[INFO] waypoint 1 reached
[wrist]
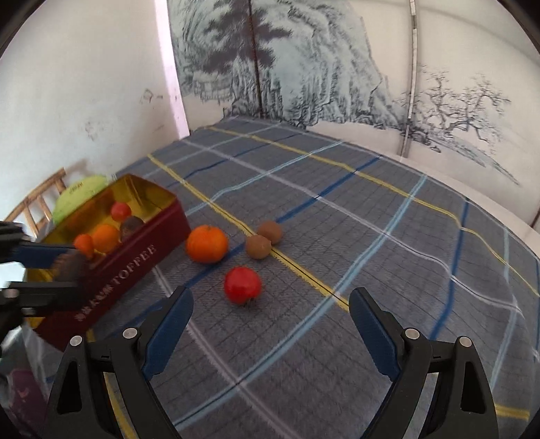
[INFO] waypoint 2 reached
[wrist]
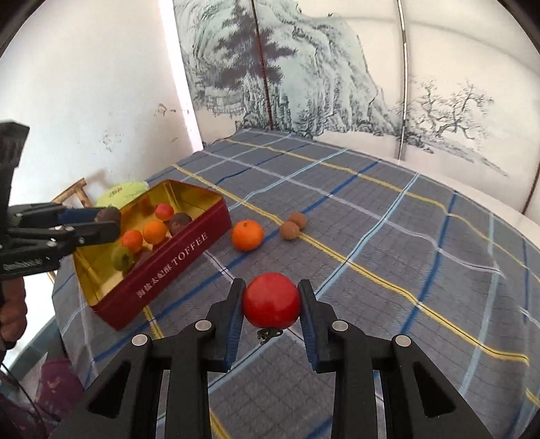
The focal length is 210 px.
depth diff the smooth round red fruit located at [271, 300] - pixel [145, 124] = -79 cm.
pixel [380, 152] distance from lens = 61 cm.
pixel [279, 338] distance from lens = 18 cm.
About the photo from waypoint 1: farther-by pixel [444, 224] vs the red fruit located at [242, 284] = 7 cm.
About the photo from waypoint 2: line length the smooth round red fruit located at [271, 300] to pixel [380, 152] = 68 cm.
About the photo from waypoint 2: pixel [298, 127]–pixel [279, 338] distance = 73 cm.
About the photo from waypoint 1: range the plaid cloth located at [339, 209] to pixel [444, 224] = 16 cm.
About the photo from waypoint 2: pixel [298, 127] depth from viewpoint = 74 cm.
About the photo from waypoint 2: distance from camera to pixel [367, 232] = 28 cm.
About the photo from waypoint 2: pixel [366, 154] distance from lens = 51 cm.
